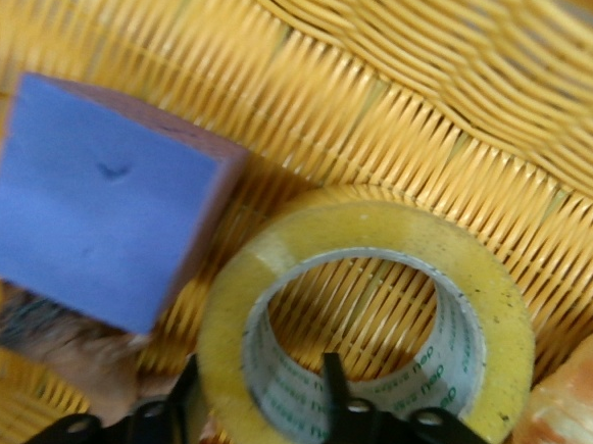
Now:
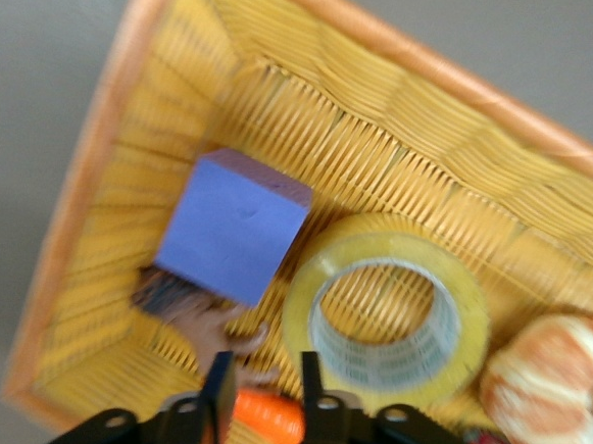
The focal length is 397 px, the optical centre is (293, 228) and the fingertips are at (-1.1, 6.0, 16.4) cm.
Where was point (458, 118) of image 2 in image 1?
out of view
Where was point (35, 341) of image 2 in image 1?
out of view
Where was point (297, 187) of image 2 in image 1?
[219, 141]
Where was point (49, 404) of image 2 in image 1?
out of view
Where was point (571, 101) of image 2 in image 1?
out of view
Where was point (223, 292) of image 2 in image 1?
[87, 310]
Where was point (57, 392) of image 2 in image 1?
out of view
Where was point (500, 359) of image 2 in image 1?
[542, 397]
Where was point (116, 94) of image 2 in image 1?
out of view
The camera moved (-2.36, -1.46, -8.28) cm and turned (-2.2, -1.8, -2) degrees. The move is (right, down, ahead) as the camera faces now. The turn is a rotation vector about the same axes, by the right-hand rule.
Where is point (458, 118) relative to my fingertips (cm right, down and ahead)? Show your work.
In image 1: out of view, so can't triangulate
Depth ~ 18.2 cm
Right of the camera = (x - centre x) * depth / focal length = (458 - 293) * 18.2 / 397 = 7.6 cm
Down from the camera = (y - centre y) * depth / focal length = (118 - 228) * 18.2 / 397 = -5.0 cm
Offset = (right, down, depth) - fingertips = (7.6, -5.0, 18.2) - (-1.1, 6.0, 16.4) = (8.7, -11.0, 1.8) cm
Is that point where the fingertips would close? no
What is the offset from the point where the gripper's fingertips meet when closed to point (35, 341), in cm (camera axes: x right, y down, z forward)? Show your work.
In image 1: out of view, so can't triangulate
Depth ~ 22.6 cm
Right of the camera ~ -14.9 cm
Down from the camera ~ 6.5 cm
Offset = (right, down, depth) - fingertips = (-14.9, 6.5, 22.6) - (-1.1, 6.0, 16.4) = (-13.8, 0.5, 6.2) cm
Is that point where the fingertips would close? no
